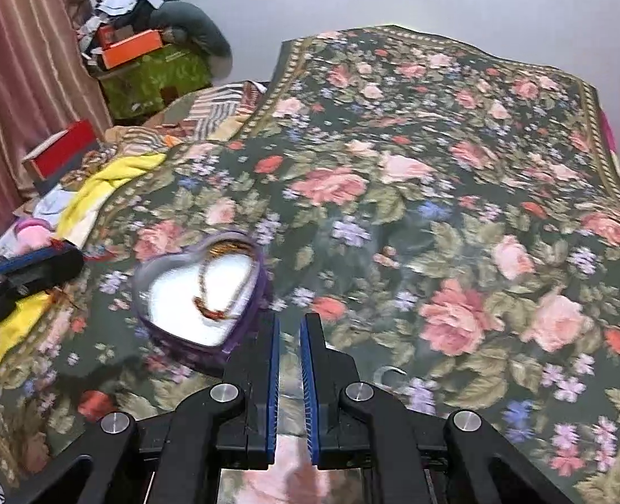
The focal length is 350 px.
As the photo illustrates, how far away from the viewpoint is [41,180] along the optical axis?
3.005 ft

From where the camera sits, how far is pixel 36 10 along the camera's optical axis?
3.332 feet

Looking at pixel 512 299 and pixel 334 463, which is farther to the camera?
pixel 512 299

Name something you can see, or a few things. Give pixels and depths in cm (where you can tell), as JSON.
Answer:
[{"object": "gold chain", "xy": [204, 281]}, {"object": "green chest", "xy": [150, 75], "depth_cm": 130.9}]

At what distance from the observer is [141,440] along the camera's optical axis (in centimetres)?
6.2

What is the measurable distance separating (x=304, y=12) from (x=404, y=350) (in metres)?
1.586

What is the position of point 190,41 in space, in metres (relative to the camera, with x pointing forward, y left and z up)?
(1.426, 0.579, 1.043)

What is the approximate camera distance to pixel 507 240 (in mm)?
233

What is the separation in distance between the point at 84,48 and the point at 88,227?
1648 mm

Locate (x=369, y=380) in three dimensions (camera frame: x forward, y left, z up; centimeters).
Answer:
(20.1, -3.7, -7.9)

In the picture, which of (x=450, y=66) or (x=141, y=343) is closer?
(x=141, y=343)

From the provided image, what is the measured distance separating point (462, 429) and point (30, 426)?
0.288 m

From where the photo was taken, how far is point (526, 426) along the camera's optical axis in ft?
0.421

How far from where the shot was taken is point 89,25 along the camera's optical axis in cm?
132.5

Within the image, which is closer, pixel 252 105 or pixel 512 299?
pixel 512 299

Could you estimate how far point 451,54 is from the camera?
2.134 feet

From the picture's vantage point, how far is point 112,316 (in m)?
0.244

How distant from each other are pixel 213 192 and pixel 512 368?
306 millimetres
